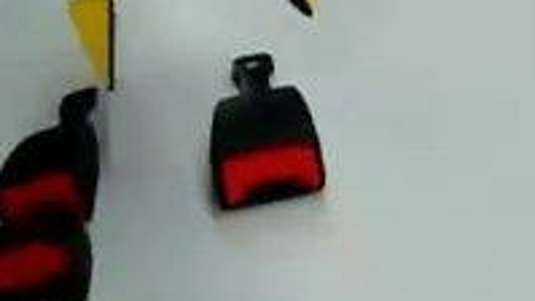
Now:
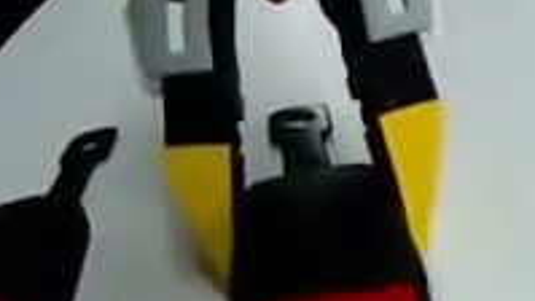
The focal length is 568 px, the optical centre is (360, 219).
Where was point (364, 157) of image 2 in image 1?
[277, 85]
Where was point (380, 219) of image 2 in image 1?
[293, 103]
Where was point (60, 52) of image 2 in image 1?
[21, 43]
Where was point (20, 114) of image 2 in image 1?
[4, 90]
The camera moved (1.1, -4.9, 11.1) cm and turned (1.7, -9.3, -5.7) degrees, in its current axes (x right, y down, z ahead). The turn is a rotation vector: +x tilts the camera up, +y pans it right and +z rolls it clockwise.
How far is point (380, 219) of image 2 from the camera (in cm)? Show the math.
Match in image 1: (293, 103)
Lens distortion: small
Corrected for the turn = (293, 103) rotated by (-1.7, 9.3, 5.7) degrees = (396, 119)
Shift in y = 119 - 219 = -100 px
Pixels from centre = 119 - 219 = -100 px
Depth = (focal length · move down - pixels from centre · move ahead) / shift = (568 · (-4.9) - (-100) · 11.1) / (-100) = (-2783.2 - (-1110)) / (-100) = -1673.2 / (-100) = 16.7 cm
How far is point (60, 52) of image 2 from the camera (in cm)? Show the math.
Match in image 1: (21, 43)
Lens distortion: too large to triangulate
Estimated depth ≈ 40.4 cm
